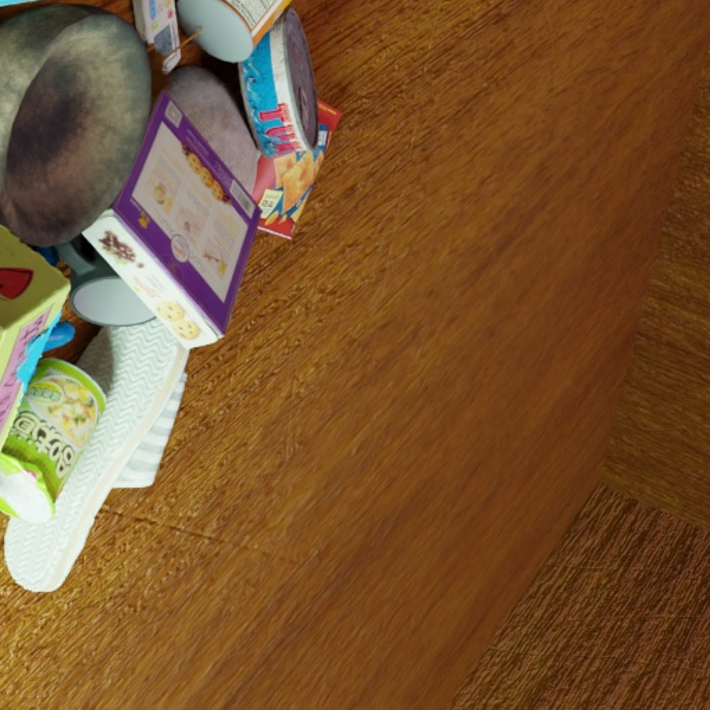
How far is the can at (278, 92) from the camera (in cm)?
114.5
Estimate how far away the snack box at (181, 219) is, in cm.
98.5
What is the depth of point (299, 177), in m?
1.265
